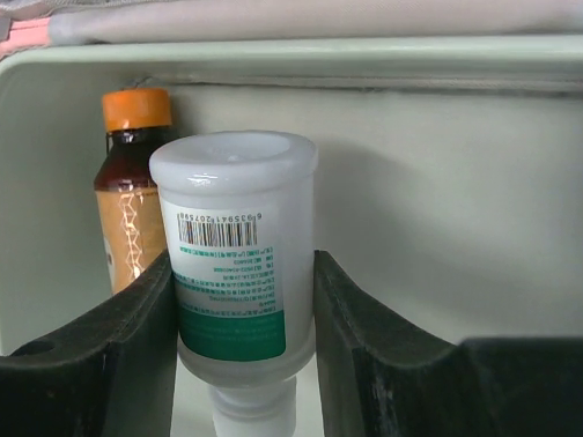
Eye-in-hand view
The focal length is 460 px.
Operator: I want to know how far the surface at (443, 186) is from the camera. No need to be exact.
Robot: 0.18 meters
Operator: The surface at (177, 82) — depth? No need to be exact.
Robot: 0.21 meters
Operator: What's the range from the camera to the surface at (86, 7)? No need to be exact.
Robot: 0.14 meters
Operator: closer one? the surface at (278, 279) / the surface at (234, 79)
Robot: The surface at (278, 279)
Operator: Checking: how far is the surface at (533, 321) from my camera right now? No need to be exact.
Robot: 0.18 meters
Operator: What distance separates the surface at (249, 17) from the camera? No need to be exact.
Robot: 0.12 meters
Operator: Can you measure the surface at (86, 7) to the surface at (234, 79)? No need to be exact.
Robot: 0.07 meters
